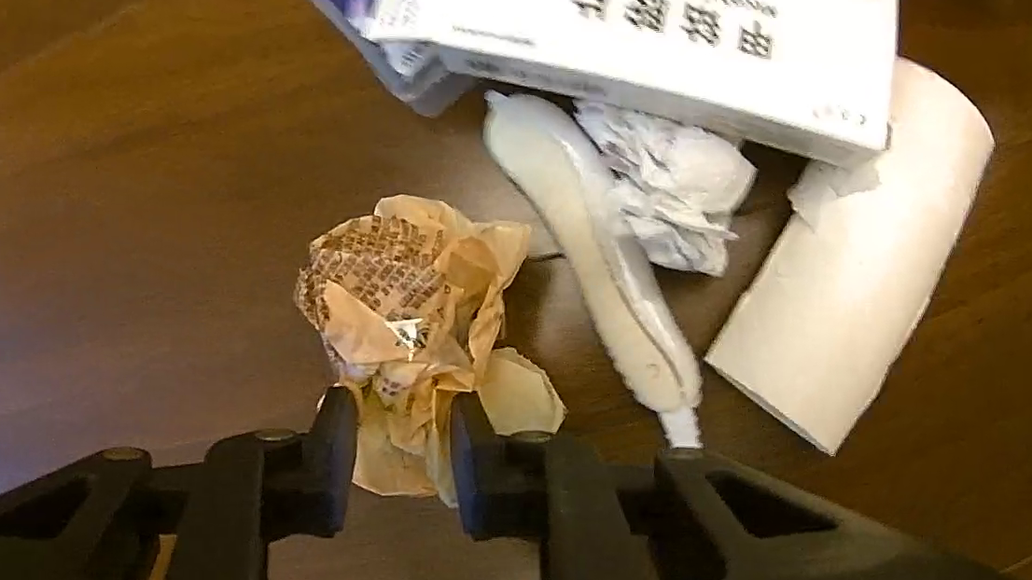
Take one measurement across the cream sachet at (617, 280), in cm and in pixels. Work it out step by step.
Actual size ≈ 11.5 cm
Opposite edges: (511, 97), (696, 415)
Size in the image = sqrt((696 - 511)^2 + (415 - 97)^2) = 368 px
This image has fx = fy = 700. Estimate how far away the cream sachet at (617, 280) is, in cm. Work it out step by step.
Distance = focal length * actual size / size in the image = 700 * 11.5 / 368 = 21.9 cm
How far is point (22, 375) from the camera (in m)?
0.273
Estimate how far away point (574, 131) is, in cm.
20.7
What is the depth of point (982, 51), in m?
0.189
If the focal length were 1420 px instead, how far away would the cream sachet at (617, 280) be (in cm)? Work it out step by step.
Distance = focal length * actual size / size in the image = 1420 * 11.5 / 368 = 44.4 cm
